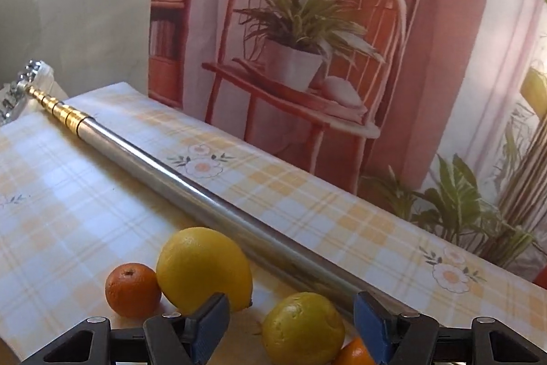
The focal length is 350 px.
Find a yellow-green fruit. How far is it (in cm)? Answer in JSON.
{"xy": [303, 331], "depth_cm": 18.4}
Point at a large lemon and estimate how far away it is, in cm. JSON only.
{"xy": [198, 262], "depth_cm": 19.6}
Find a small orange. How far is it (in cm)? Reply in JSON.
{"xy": [132, 287], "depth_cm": 19.5}
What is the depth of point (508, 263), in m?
0.540
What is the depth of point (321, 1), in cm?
55.1
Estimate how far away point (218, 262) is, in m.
0.199
